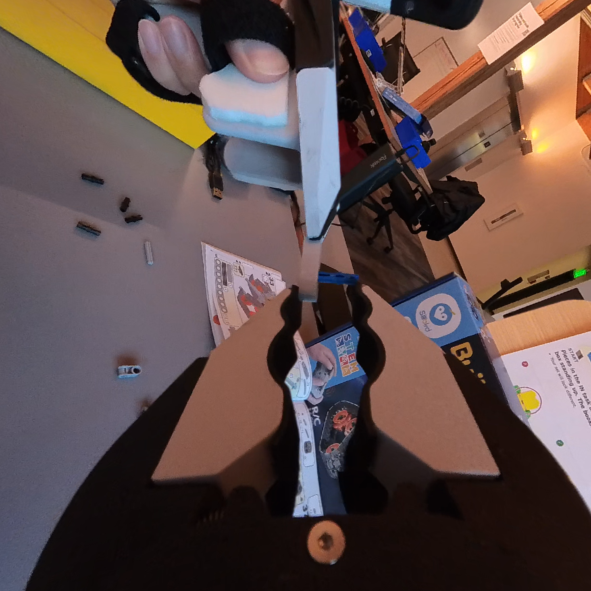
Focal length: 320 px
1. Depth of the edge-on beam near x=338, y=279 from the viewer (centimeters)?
About 14.6 centimeters.
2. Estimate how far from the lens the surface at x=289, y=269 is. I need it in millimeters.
Looks like 506 millimeters.
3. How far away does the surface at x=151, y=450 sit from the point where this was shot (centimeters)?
It's about 7.0 centimeters away.
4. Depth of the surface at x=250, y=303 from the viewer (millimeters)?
Roughly 404 millimeters from the viewpoint.
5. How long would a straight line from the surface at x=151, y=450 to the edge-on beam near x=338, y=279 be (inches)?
3.9 inches
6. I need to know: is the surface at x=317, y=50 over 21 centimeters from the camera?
no
